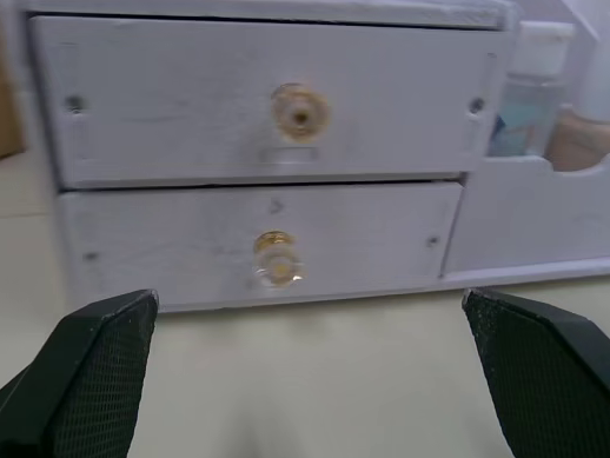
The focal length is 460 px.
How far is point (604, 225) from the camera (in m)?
0.21
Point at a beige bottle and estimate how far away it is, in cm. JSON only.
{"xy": [598, 127], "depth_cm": 20.7}
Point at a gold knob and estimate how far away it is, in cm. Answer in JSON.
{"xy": [300, 110], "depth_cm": 15.0}
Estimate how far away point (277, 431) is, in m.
0.14
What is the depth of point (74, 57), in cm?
13.1
